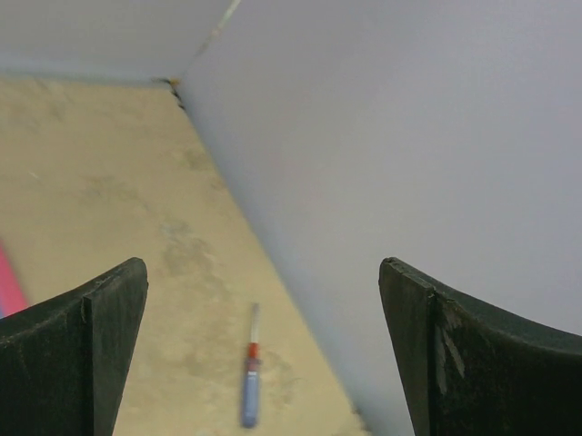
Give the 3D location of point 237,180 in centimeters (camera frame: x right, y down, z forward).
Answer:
(-9.3, -6.5, 68.2)

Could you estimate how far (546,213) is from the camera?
0.454 m

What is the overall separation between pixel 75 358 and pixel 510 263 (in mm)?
504

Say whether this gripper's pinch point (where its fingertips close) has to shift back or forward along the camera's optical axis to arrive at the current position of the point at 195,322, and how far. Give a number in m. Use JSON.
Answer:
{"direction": "forward", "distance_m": 0.344}

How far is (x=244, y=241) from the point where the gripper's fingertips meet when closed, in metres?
0.488

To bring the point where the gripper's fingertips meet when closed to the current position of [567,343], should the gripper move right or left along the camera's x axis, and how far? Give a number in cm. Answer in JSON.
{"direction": "right", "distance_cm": 5.9}

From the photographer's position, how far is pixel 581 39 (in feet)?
1.349

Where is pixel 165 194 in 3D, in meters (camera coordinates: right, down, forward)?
(-0.183, -0.034, 0.566)

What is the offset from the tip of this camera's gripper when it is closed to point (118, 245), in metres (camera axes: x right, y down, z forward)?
(-0.201, 0.016, 0.321)

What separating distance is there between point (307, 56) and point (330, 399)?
509 millimetres

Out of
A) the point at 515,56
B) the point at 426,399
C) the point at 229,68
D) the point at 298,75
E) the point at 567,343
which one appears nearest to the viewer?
the point at 567,343

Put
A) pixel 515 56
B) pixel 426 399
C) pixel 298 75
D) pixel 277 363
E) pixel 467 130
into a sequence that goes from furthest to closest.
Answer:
pixel 298 75 → pixel 277 363 → pixel 467 130 → pixel 515 56 → pixel 426 399

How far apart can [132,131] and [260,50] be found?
0.778ft

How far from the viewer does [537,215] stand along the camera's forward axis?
0.460 m

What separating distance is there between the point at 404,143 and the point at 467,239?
145 millimetres

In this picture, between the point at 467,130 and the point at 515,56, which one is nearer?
the point at 515,56

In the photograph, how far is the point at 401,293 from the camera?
129mm

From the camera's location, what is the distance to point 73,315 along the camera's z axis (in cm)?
8.9

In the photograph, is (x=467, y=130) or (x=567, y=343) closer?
(x=567, y=343)

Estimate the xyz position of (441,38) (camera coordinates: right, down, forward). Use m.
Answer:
(0.177, -0.212, 0.479)

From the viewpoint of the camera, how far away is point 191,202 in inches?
23.36

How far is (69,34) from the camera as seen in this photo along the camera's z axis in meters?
0.506

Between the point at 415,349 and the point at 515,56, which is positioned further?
the point at 515,56

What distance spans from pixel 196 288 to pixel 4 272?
0.227 metres

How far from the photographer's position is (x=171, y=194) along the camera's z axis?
0.574 meters

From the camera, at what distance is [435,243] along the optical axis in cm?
52.9

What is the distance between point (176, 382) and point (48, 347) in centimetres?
39.8
